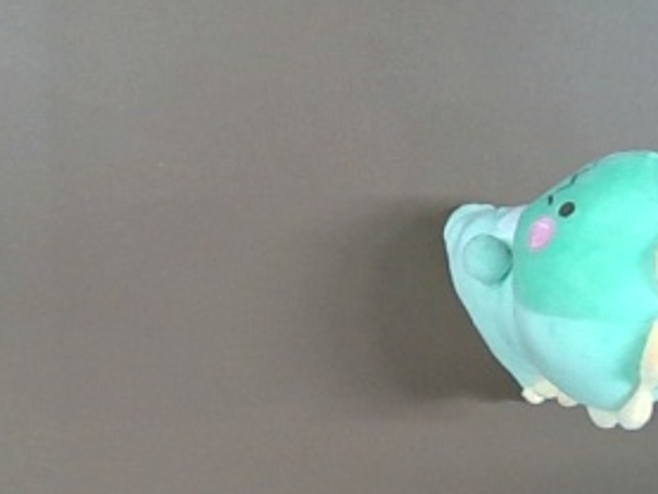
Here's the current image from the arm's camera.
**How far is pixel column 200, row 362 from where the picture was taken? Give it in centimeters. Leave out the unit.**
59.5

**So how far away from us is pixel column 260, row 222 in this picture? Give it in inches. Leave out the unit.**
23.2

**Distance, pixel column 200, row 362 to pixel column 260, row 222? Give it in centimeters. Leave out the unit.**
10.0

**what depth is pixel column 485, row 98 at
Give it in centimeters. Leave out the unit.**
59.4

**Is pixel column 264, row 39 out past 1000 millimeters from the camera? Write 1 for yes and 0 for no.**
0

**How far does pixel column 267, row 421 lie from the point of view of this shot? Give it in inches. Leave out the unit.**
23.7

